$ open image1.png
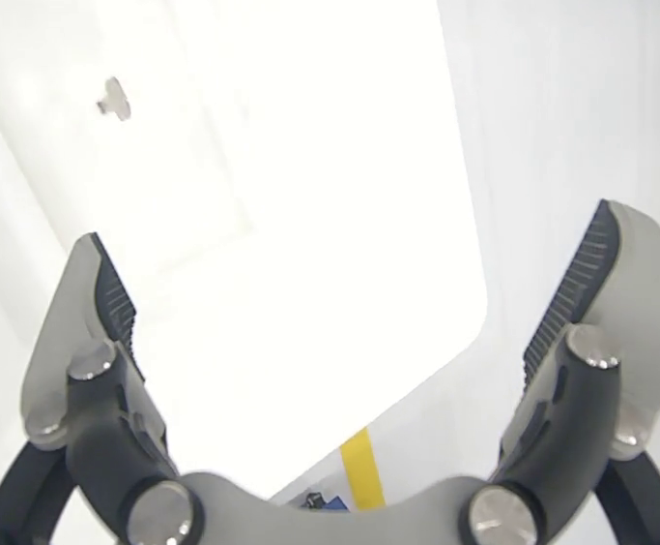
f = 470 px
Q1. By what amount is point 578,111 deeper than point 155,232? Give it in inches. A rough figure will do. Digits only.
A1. 51

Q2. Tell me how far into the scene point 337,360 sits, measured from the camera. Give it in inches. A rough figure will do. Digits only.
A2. 19

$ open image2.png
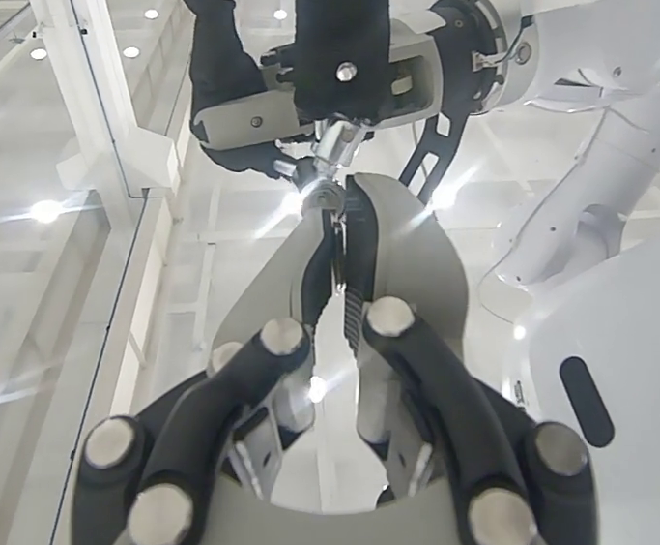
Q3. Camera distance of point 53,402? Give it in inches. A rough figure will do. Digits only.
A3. 127

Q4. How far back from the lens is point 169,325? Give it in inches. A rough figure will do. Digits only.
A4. 154

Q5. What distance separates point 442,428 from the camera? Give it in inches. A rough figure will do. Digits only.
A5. 3

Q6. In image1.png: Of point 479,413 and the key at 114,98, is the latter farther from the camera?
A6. Nope

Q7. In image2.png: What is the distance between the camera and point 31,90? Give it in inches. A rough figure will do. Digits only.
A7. 178

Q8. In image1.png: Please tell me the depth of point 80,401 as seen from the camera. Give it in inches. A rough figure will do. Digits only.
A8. 3

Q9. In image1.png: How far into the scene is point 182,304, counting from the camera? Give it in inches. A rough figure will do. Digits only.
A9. 15

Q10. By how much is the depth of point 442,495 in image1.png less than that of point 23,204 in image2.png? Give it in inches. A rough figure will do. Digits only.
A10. 149

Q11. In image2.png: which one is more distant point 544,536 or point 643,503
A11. point 643,503

